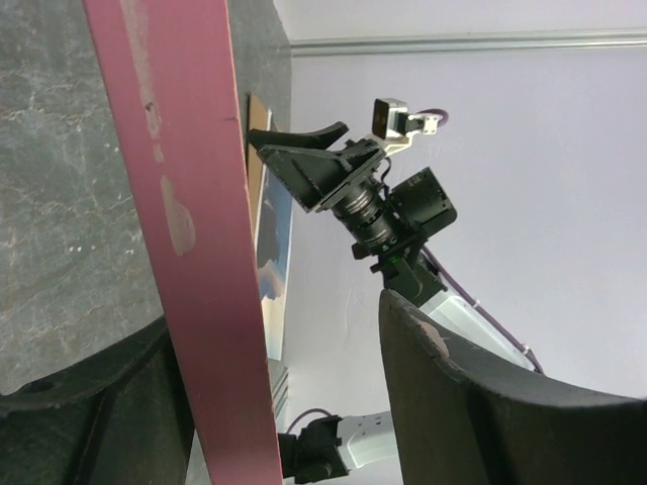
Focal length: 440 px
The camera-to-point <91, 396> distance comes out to 6.2 cm.
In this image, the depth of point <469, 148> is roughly 95.4 cm.
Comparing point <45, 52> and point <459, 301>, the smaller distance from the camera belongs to point <45, 52>.
